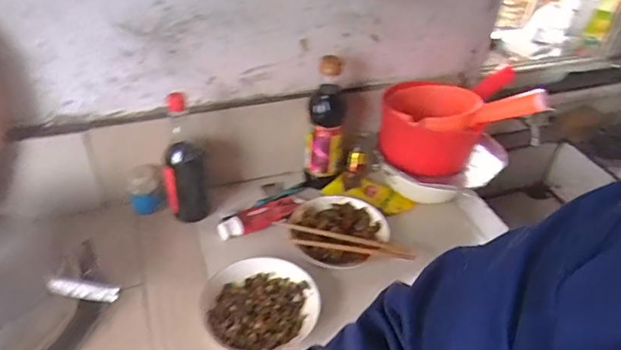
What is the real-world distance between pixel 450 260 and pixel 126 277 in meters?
0.562

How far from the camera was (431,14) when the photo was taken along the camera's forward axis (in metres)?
0.905

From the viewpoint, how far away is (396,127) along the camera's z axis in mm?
871

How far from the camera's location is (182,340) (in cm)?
67.2

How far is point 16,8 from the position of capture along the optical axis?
66.6 centimetres

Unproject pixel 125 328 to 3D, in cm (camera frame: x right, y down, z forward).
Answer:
(-27.1, 22.4, 70.4)

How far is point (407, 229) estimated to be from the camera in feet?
3.050

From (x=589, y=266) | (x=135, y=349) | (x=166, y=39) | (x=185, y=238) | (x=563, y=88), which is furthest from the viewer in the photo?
(x=563, y=88)

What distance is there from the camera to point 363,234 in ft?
2.795

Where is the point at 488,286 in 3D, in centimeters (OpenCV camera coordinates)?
(12.3, 7.7, 32.8)

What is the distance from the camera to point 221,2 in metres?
0.751

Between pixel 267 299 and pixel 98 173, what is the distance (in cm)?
36.6

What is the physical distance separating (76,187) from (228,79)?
316mm

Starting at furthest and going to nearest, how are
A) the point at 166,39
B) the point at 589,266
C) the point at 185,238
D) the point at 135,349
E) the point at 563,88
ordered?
the point at 563,88 → the point at 185,238 → the point at 166,39 → the point at 135,349 → the point at 589,266

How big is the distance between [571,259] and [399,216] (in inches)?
27.93

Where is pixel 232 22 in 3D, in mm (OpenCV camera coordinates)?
(-127, -248, 779)

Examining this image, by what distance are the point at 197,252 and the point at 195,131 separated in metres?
0.205

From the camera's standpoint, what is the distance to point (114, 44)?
0.737 meters

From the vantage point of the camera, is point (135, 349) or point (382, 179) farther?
point (382, 179)

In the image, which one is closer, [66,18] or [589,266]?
[589,266]

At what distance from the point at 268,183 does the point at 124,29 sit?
0.403 metres

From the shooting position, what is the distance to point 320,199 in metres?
0.913

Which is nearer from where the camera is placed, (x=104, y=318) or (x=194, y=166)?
(x=104, y=318)
